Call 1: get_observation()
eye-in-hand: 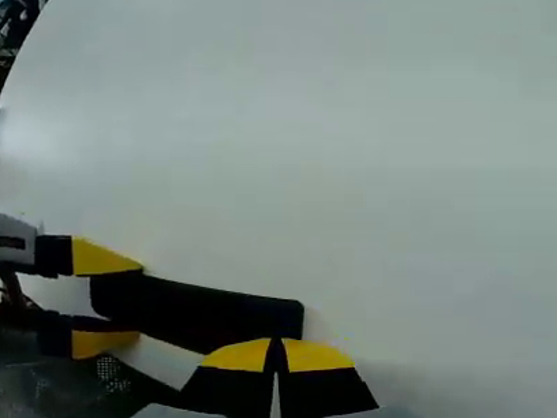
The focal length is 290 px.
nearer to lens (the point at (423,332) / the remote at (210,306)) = point at (423,332)
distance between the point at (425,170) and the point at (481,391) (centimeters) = 12
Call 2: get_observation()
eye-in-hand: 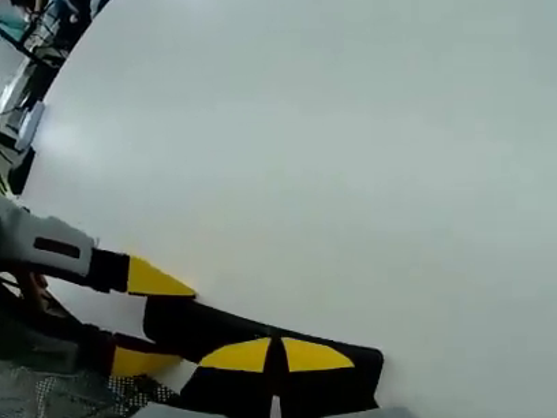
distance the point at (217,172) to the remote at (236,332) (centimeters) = 11
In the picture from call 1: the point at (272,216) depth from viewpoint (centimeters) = 15
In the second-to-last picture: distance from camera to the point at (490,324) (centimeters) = 11
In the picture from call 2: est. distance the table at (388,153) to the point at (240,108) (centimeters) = 12
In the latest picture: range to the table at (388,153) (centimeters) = 16
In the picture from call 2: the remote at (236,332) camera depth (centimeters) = 15
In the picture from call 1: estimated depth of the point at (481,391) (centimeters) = 10
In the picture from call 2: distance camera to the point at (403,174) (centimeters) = 15
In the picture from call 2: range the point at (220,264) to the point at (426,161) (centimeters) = 14
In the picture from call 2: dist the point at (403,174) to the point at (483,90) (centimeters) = 9
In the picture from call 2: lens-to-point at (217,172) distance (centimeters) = 20
